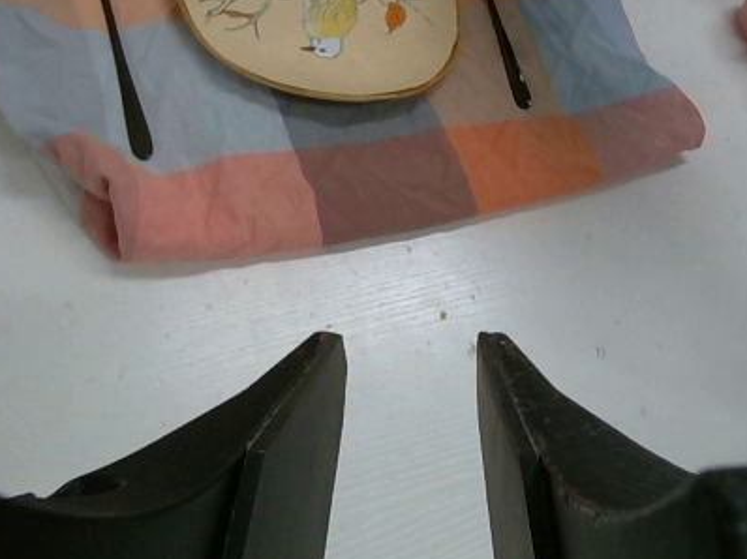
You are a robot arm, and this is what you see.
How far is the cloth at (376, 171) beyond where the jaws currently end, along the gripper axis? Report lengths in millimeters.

246mm

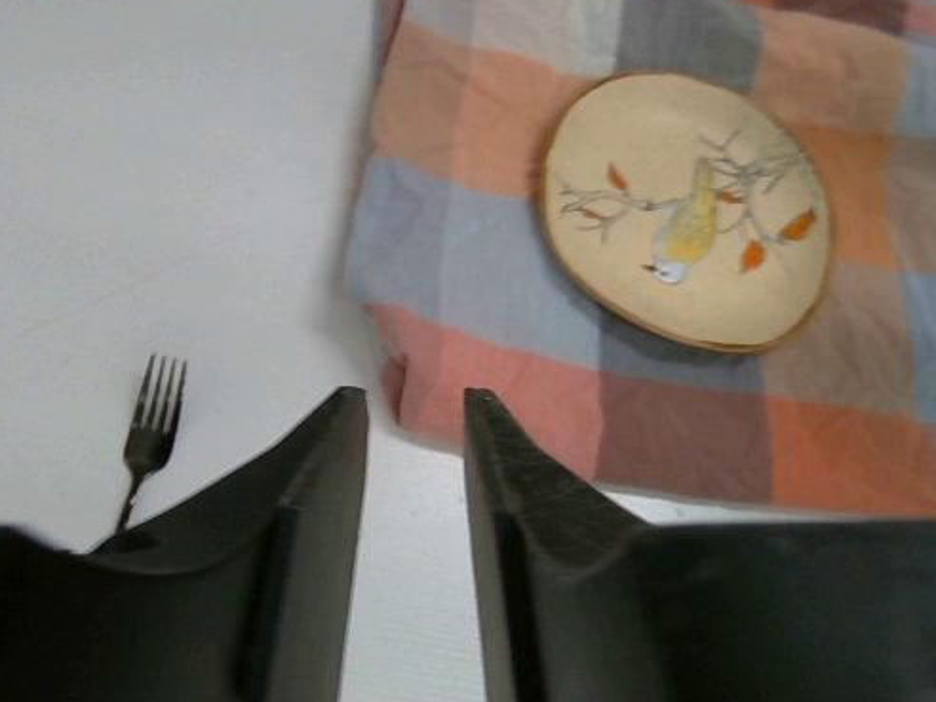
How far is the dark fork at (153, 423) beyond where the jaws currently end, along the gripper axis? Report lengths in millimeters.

118mm

